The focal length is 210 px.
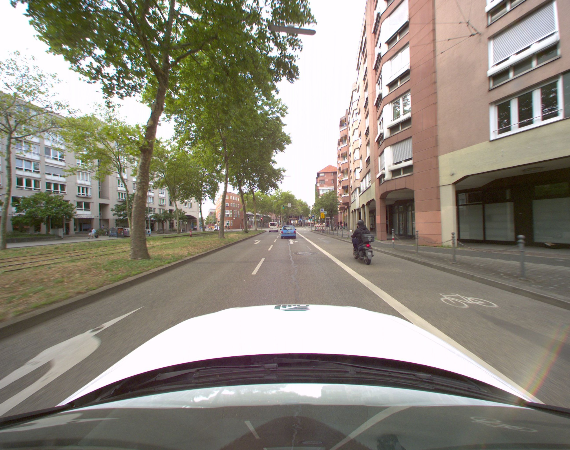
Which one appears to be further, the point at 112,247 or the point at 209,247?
the point at 112,247

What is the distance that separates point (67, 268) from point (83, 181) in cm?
4465

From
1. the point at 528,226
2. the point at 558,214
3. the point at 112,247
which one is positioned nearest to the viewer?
the point at 558,214

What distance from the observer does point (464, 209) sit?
12415 mm

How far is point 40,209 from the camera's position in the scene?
27612 millimetres

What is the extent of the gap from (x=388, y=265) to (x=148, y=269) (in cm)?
788

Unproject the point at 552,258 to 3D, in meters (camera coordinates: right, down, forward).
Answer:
(8.74, 1.14, 7.06)

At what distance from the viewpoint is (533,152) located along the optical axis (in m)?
7.89

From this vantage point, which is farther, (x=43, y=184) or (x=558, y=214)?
(x=43, y=184)

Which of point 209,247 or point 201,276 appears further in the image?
point 209,247

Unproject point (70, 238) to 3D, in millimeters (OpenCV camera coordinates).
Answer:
(-33649, 2212, 32846)

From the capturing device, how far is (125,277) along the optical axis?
5.64 m

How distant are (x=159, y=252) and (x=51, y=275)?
180 inches

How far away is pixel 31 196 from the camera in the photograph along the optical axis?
91.8 feet

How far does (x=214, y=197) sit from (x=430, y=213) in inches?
1632

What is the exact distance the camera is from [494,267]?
6.27 metres

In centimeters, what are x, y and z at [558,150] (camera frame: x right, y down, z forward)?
(926, -248, 734)

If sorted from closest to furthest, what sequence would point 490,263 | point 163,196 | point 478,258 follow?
point 490,263 → point 478,258 → point 163,196

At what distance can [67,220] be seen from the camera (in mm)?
38377

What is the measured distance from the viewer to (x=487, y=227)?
37.4 ft

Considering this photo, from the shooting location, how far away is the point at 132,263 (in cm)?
737

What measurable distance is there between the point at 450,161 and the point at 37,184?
52138mm

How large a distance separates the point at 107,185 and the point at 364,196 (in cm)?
4961
